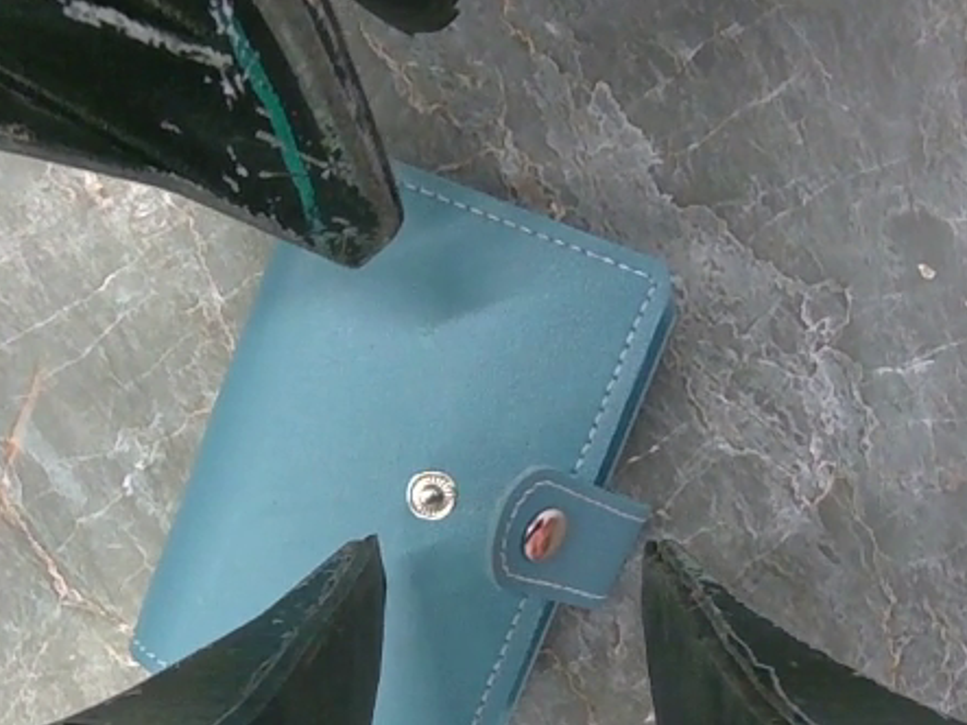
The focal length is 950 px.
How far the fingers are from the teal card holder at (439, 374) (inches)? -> 1.5 inches
